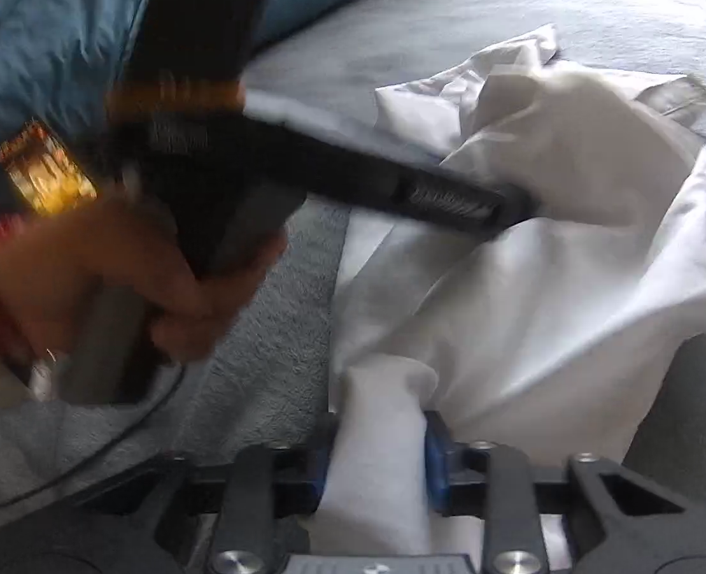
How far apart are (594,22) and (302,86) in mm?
375

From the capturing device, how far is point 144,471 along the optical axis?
0.271 feet

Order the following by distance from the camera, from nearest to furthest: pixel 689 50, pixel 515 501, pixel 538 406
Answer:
1. pixel 515 501
2. pixel 538 406
3. pixel 689 50

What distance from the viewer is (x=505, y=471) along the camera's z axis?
0.268 ft

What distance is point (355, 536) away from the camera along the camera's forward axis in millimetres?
86

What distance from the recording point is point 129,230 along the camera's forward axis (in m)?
0.137

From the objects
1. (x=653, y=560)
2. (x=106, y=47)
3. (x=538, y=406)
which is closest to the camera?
(x=653, y=560)

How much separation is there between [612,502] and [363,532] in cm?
4.9

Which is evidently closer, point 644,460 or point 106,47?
point 644,460

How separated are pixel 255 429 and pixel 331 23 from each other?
29.01 inches

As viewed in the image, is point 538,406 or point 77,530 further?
point 538,406

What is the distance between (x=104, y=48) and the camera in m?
0.495

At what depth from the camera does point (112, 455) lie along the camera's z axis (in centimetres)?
27.4

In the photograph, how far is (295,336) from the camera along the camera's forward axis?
28.5cm

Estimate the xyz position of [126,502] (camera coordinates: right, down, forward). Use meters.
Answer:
(-0.044, 0.040, 0.076)

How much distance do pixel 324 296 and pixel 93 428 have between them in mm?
194

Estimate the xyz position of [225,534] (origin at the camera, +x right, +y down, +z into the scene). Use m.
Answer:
(-0.020, 0.037, 0.063)

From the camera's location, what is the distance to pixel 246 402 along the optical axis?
0.874ft

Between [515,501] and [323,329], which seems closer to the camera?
[515,501]

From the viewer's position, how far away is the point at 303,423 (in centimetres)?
24.2

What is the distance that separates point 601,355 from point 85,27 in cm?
69.0

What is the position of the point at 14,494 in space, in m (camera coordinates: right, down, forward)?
(-0.269, 0.153, 0.275)

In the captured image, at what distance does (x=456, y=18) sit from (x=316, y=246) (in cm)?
47.3
